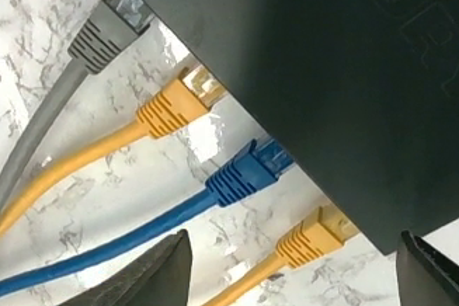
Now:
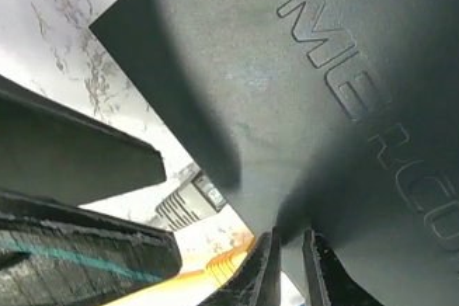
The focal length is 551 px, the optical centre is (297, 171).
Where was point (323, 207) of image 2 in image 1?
out of view
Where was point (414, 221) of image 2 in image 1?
out of view
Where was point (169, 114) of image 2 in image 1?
out of view
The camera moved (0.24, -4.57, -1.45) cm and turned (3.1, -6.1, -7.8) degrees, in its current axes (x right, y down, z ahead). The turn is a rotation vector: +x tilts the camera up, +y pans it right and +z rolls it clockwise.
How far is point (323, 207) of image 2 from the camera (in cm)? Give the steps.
Match in image 1: out of view, so can't triangulate
Estimated depth ~ 14.4 cm
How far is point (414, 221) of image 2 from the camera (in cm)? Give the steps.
Match in image 1: out of view, so can't triangulate
Estimated depth ~ 13.9 cm
